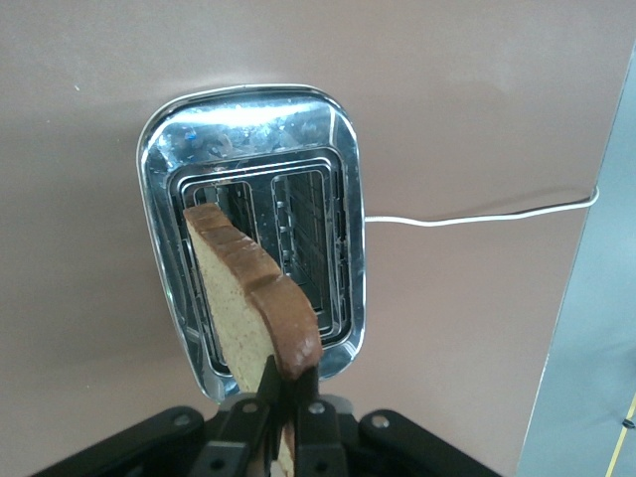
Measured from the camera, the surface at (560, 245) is 65.5 centimetres away.
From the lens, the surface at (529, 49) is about 50.5 centimetres away.
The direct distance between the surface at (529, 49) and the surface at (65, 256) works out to 62.0 centimetres.
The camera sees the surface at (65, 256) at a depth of 40.5 centimetres.
